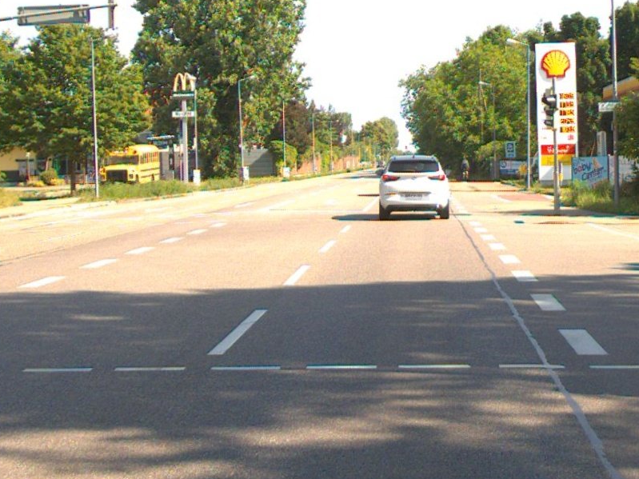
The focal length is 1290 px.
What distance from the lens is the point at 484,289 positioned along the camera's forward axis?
15.4m

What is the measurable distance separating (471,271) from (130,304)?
17.2ft

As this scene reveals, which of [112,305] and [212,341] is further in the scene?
[112,305]

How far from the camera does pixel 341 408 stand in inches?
329

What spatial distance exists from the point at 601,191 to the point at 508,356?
106 ft

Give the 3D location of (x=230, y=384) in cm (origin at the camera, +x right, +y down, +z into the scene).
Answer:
(-61, 96, 925)

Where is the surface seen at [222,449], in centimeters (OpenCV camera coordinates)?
(-52, 109, 722)

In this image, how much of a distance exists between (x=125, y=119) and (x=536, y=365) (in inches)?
2516

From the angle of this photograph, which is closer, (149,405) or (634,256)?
(149,405)

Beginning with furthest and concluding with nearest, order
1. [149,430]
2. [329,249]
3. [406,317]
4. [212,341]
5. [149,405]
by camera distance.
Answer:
1. [329,249]
2. [406,317]
3. [212,341]
4. [149,405]
5. [149,430]

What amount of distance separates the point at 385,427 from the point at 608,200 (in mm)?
34001

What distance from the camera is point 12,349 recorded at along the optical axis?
445 inches

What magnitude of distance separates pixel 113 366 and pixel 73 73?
61.6m

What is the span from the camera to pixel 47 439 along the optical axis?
302 inches

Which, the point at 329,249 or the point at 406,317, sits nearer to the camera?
the point at 406,317

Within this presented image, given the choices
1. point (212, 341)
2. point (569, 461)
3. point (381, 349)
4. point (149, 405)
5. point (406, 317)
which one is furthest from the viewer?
point (406, 317)

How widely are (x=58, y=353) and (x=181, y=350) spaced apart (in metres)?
0.99

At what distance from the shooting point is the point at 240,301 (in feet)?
48.3

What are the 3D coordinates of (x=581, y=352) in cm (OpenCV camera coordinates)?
(214, 89, 1049)

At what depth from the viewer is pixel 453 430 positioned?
7.48m

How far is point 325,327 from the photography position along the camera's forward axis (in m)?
12.4

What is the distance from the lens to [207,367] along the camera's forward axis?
10014 millimetres

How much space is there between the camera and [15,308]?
47.4 feet
